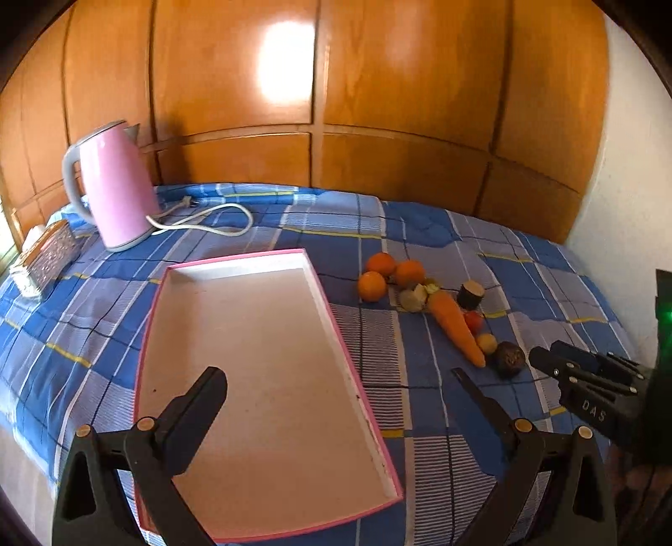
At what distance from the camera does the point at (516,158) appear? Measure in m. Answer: 0.426m
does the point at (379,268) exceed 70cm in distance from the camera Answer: No
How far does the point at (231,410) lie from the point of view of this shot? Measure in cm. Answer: 19.3cm
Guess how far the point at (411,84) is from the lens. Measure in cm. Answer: 35.7cm
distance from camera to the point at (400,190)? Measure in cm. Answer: 51.8cm
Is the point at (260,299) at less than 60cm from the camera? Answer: Yes
